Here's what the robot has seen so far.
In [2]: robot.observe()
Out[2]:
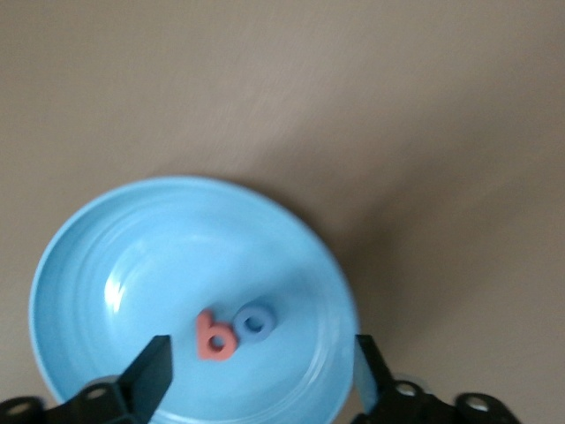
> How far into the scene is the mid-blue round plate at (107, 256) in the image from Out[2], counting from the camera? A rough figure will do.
21 cm
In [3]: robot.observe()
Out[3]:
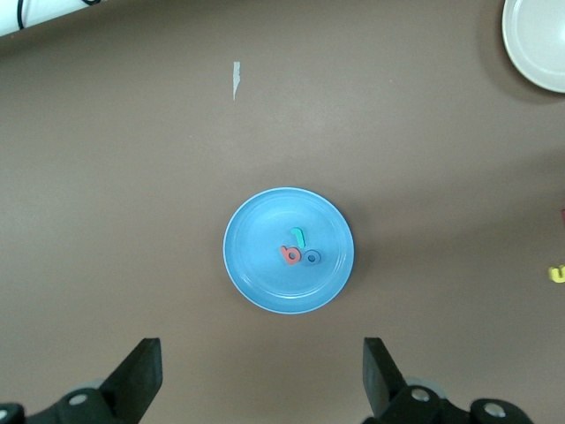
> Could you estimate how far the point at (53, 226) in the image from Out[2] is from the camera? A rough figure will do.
22 cm
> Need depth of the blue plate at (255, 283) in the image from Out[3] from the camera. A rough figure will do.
54 cm
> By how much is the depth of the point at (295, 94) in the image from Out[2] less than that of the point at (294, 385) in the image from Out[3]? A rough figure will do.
38 cm
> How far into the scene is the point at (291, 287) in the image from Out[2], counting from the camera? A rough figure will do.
21 cm
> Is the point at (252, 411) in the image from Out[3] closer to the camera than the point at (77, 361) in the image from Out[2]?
no
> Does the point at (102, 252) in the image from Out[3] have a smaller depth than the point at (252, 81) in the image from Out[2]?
no
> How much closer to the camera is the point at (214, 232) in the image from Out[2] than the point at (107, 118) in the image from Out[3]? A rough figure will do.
32 cm
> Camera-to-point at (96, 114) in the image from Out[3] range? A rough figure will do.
53 cm
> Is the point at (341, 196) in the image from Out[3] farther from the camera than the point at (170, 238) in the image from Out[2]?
yes
